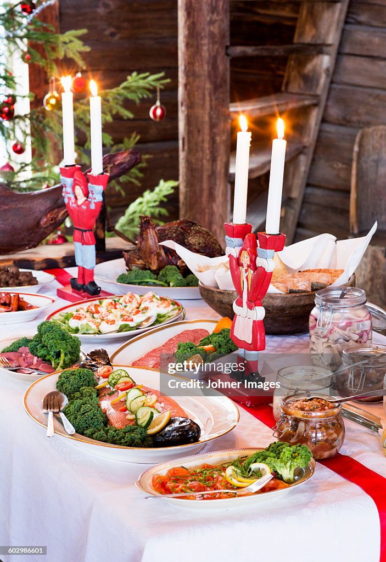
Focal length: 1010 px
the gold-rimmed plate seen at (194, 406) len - 33 cm.
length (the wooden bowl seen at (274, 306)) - 29 cm.
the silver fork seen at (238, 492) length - 18 cm.
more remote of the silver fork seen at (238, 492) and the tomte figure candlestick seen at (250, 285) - The tomte figure candlestick.
